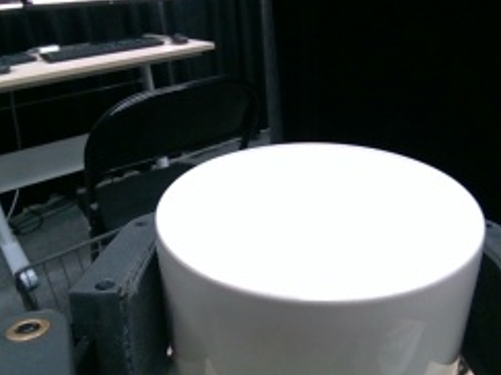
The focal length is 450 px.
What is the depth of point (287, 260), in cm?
6.0
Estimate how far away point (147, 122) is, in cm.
94.1
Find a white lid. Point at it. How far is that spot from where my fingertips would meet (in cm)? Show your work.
Where the fingertips would meet: at (308, 250), depth ≈ 11.4 cm
White lid: at (318, 215), depth ≈ 7.0 cm
Ahead = object depth - fingertip depth = 7.0 - 11.4 = -4.4 cm
Right of the fingertips ≈ -0.2 cm
Down from the fingertips ≈ -0.8 cm
Straight-line distance = sqrt(ahead^2 + right^2 + down^2) = sqrt((-4.4)^2 + (-0.2)^2 + (-0.8)^2) = 4.5 cm
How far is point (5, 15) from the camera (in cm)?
166.6
